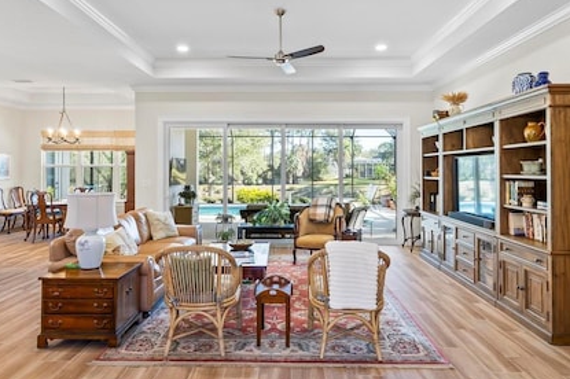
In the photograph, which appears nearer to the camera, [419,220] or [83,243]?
[83,243]

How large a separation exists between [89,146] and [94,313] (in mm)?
7989

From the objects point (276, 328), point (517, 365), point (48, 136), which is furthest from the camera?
point (48, 136)

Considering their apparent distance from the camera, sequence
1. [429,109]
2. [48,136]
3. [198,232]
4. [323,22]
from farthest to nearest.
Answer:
1. [48,136]
2. [429,109]
3. [198,232]
4. [323,22]

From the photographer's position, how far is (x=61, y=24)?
15.5ft

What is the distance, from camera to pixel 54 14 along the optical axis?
4.42 meters

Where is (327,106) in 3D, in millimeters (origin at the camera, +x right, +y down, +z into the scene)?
(804, -1571, 8082)

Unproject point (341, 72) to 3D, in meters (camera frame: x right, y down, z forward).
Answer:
(0.99, -2.06, 7.47)

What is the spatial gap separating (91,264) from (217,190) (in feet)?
15.1

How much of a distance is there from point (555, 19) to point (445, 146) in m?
2.57

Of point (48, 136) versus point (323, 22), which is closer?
point (323, 22)

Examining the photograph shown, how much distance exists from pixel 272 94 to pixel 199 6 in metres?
3.32

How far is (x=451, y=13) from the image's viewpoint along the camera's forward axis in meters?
5.04

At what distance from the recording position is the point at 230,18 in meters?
5.24

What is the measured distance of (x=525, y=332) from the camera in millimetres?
3982

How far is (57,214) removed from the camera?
30.7 ft

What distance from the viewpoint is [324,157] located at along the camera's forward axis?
8.30m

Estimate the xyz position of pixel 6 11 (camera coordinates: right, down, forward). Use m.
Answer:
(-2.84, -1.81, 4.35)

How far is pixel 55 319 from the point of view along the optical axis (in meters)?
3.68

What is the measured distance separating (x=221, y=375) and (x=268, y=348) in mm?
546

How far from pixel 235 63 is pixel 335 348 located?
17.4 feet

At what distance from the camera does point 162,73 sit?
747 cm

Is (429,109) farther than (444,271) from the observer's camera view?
Yes
